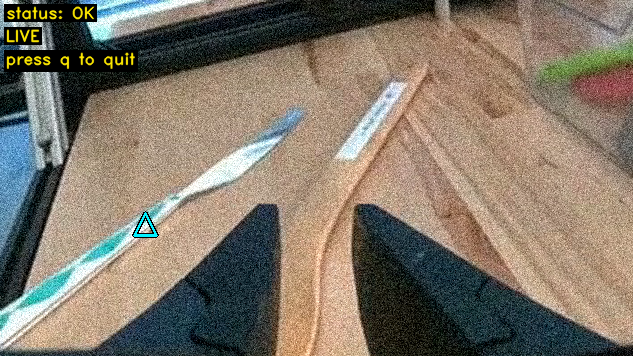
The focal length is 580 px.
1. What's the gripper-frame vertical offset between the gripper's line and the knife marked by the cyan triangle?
down 10.5 cm
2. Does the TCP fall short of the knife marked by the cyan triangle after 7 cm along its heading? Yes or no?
yes
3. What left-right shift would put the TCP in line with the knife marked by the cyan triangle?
left 7.7 cm
